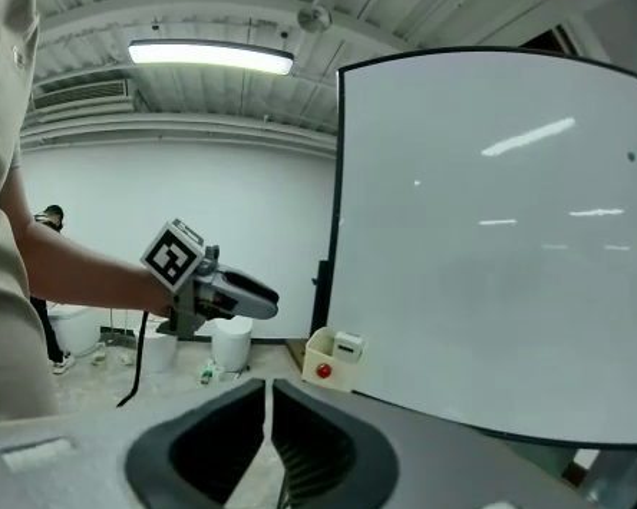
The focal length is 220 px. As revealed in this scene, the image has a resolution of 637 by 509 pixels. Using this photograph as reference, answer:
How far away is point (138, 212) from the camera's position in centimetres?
195.9

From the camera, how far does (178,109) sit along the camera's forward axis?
2.08 meters

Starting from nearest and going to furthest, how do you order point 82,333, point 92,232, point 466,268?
point 466,268 < point 82,333 < point 92,232

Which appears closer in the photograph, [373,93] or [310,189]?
[373,93]

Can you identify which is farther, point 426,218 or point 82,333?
point 82,333

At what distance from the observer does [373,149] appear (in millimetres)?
524

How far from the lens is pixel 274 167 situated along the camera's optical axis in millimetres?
2628

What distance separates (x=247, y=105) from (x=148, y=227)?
6.165ft

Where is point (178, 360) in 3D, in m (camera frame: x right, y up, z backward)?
(-1.372, -1.080, -1.724)

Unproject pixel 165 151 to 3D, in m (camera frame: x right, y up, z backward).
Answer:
(-1.774, 1.313, -2.083)

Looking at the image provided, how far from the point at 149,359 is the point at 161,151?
93.59 inches

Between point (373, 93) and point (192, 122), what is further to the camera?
point (192, 122)

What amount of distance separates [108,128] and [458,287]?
10.434 ft

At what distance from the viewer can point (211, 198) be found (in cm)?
231.9

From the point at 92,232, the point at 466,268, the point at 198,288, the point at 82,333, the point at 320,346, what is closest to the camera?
the point at 198,288

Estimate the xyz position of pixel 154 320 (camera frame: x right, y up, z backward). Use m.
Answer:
(-1.602, -0.651, -1.680)

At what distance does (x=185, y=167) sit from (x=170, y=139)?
1.362 feet

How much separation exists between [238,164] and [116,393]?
269.3 cm

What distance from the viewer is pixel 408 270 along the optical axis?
47.5cm

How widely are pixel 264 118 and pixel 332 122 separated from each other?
0.96 meters

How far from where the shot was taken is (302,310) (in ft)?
9.12

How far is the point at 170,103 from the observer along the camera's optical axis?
193.6cm

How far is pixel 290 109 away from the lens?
2.37 meters
